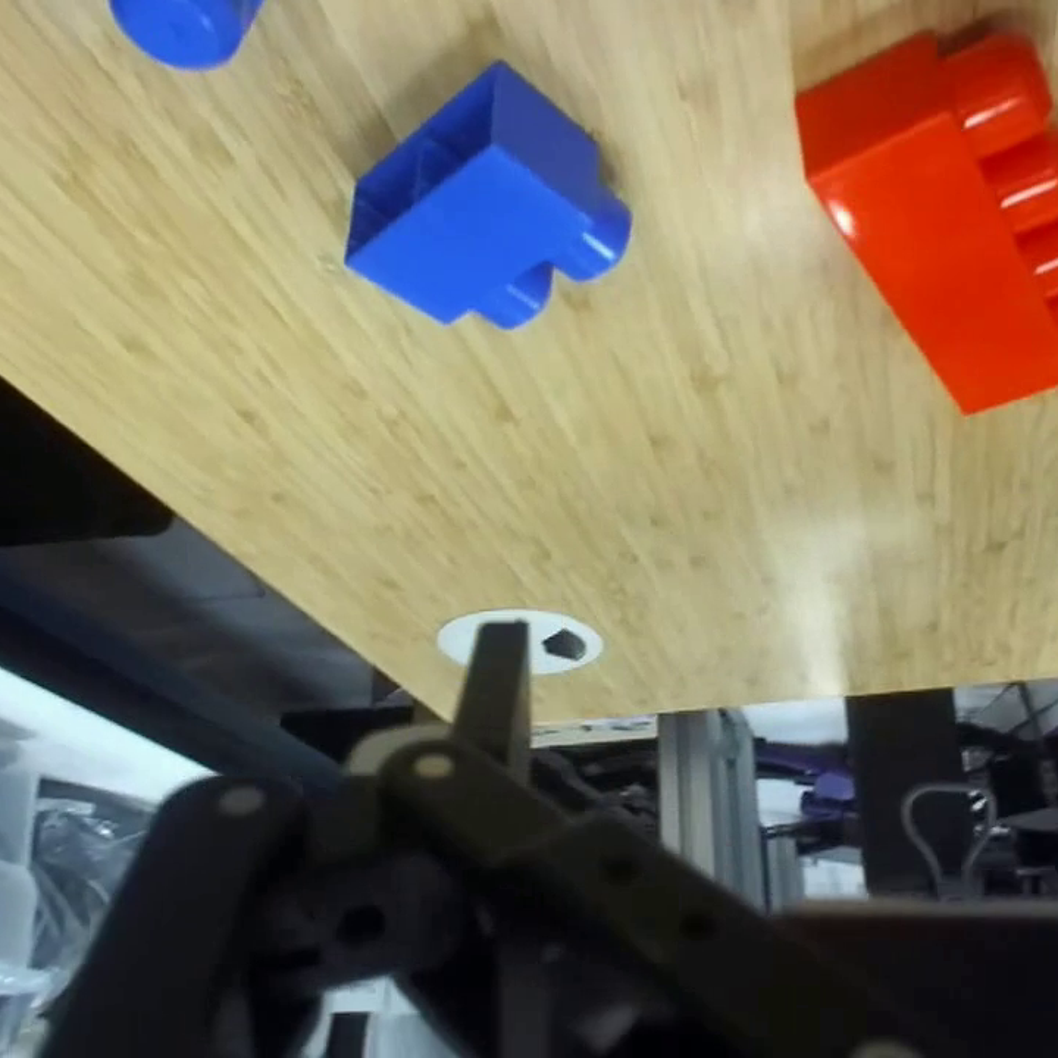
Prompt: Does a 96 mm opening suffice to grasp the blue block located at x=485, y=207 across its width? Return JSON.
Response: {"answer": true}

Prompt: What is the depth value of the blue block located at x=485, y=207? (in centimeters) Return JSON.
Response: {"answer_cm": 28.0}

